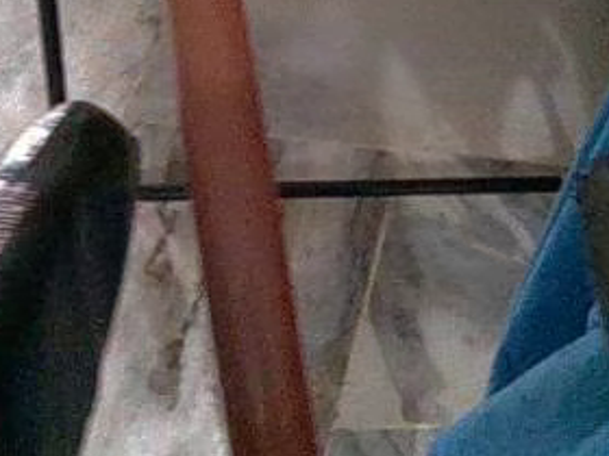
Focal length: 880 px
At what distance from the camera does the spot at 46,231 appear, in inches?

2.9 inches.

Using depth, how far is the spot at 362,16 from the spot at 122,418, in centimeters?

50.4 centimeters.

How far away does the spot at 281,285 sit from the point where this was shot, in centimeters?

10.9 centimeters.

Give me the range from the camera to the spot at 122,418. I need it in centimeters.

74.0 centimeters.

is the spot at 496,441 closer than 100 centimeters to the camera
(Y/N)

Y.

